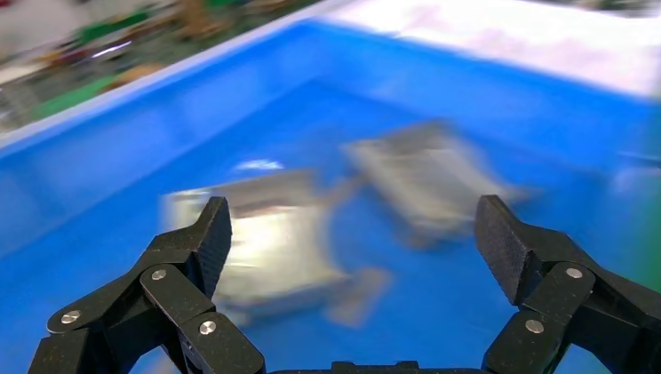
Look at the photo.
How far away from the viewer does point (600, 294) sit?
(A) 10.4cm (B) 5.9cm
A
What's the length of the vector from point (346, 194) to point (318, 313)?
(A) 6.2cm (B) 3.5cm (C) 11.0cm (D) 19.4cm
C
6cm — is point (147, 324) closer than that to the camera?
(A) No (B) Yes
A
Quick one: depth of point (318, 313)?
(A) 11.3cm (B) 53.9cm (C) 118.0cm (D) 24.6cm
D
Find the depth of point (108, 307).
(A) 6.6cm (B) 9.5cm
B
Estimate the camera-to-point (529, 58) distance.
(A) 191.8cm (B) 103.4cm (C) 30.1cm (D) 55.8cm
D
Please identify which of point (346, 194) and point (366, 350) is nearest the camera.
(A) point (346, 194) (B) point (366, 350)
B
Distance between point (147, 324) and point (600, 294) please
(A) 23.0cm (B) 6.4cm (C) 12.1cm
C
